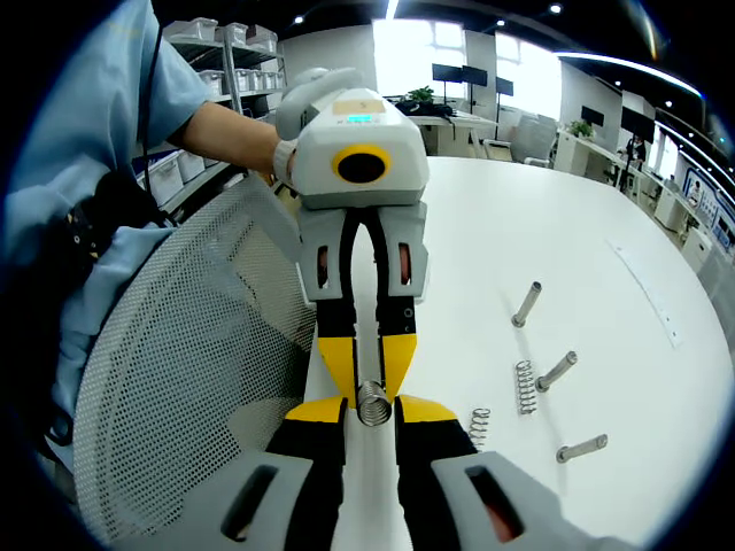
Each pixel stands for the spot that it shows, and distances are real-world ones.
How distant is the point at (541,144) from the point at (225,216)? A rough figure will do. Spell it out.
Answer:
Two hundred seventy centimetres
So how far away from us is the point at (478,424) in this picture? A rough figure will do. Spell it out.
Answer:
Seventeen centimetres
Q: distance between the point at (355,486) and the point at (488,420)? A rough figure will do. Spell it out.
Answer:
Thirteen centimetres
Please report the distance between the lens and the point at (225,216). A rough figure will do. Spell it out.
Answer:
Twenty-two centimetres
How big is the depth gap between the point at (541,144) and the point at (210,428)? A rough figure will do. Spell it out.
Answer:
One hundred fifty-three centimetres
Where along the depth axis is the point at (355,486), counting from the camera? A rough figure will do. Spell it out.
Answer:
Fourteen centimetres
